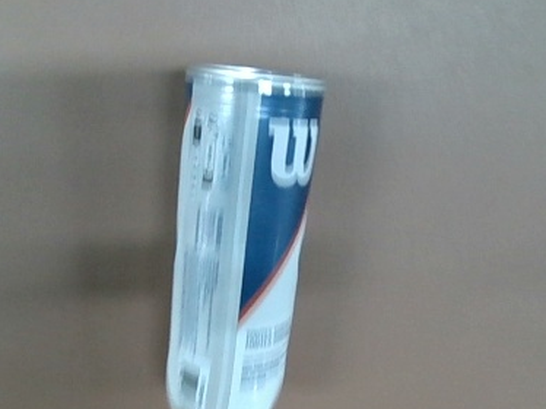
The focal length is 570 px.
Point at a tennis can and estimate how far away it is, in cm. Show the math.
Location: (241, 254)
Edges: (175, 247), (299, 259)
Apparent size = √((299 - 175)² + (259 - 247)²) = 125 px
Physical size ≈ 6.9 cm
Depth = focal length · physical size / apparent size = 570 · 6.9 / 125 = 31.5 cm
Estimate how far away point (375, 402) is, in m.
0.411
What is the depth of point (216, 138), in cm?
27.8
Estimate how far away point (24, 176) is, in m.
0.355
